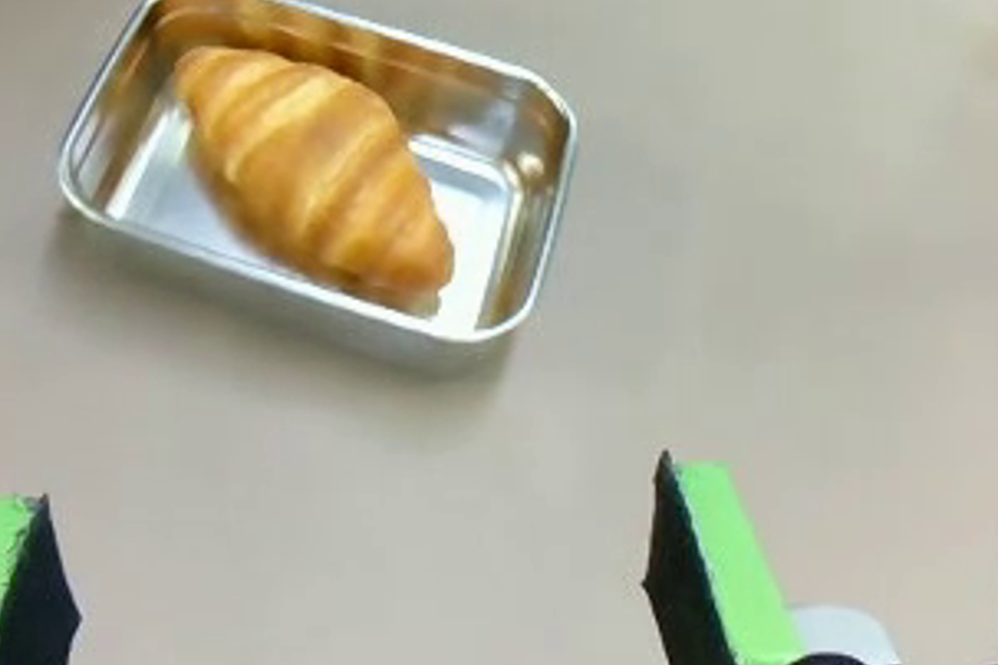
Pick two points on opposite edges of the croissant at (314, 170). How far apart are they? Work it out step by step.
Physical span ≈ 7.4 cm
Edge pixels: (235, 210), (400, 128)
Apparent span = √((400 - 235)² + (210 - 128)²) = 184 px
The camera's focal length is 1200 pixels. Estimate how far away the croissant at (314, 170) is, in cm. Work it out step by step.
Distance = focal length · physical span / apparent span = 1200 · 7.4 / 184 = 48.3 cm
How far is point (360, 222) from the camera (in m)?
0.461
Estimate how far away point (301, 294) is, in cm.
44.1
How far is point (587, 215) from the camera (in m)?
0.513
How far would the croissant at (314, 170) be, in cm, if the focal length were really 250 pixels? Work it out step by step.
Distance = focal length · physical span / apparent span = 250 · 7.4 / 184 = 10.1 cm
